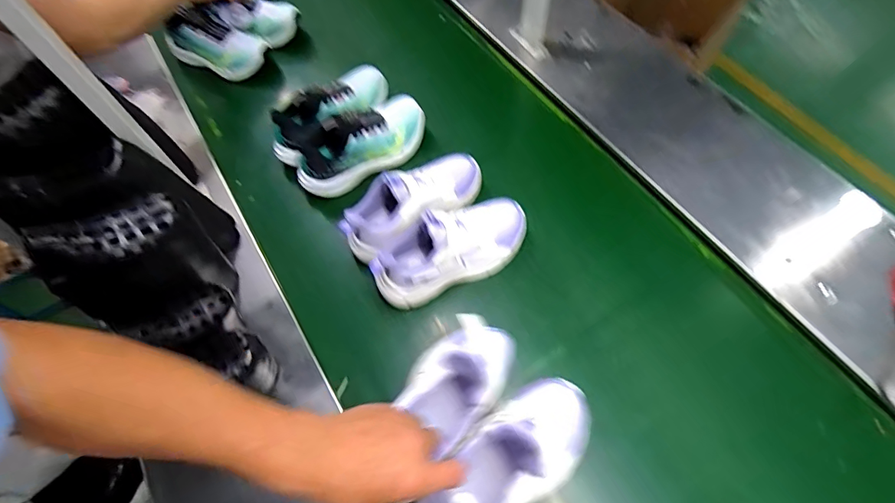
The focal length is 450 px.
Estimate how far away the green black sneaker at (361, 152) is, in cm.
73.6
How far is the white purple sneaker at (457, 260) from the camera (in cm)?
62.6
